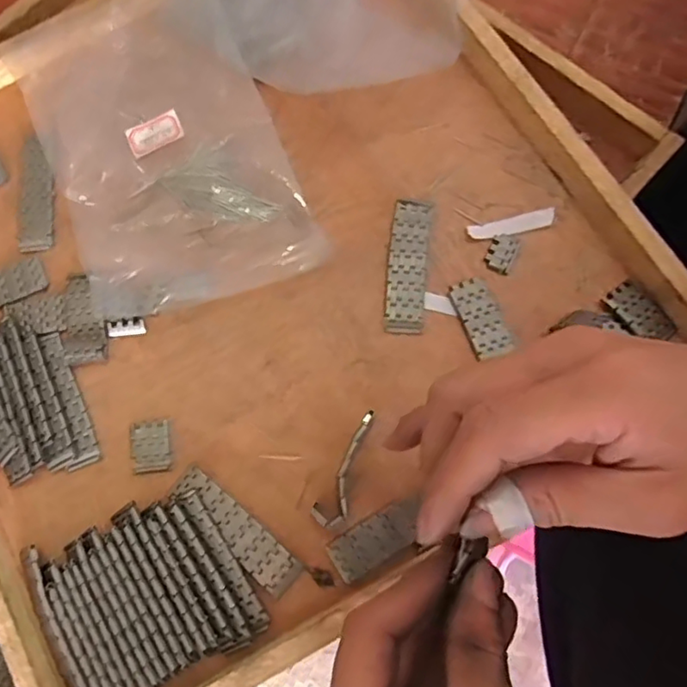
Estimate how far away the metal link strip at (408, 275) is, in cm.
34.6
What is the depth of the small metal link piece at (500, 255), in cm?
34.5
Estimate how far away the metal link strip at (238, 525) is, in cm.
31.9
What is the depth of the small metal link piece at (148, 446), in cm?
33.4
